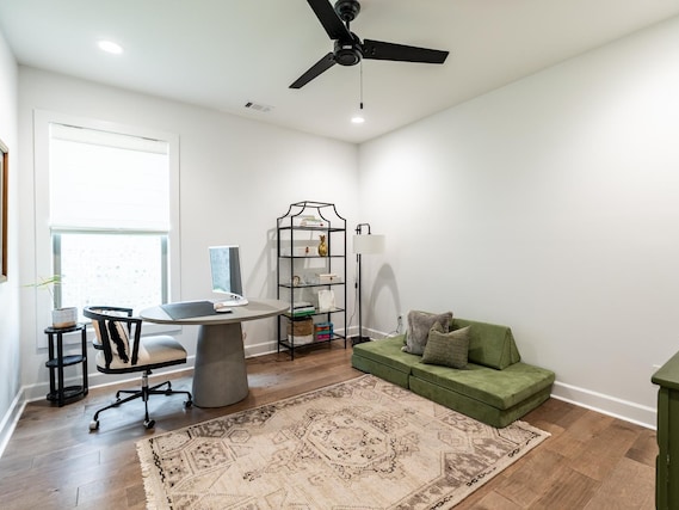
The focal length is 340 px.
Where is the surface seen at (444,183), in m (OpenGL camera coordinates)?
(1.21, 0.82, -3.86)

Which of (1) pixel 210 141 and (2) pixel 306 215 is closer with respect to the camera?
(1) pixel 210 141

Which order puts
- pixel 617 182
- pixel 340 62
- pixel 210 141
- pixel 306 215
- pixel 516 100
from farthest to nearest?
pixel 306 215 > pixel 210 141 > pixel 516 100 > pixel 617 182 > pixel 340 62

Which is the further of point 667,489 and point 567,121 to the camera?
point 567,121

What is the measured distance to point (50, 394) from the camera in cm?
295

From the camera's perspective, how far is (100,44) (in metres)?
2.69

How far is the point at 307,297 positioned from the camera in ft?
15.4

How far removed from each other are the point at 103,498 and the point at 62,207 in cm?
254

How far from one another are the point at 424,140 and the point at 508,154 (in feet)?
3.73

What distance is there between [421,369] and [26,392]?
339cm

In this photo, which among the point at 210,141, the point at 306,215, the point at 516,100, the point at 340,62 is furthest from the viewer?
the point at 306,215

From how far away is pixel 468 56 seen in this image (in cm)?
275

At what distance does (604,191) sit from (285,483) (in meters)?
3.06

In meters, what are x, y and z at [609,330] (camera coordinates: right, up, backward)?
(2.13, -0.59, -2.60)

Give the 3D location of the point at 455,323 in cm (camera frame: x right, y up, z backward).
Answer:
(119, -70, -346)

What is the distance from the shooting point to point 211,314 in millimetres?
2682

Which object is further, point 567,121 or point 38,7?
point 567,121

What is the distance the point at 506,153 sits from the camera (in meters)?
3.25

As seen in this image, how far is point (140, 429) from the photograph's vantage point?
253cm

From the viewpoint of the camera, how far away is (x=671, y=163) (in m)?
2.29

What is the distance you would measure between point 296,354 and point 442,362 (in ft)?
6.28

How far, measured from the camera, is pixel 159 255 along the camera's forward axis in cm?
371

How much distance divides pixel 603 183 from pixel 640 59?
2.92 ft
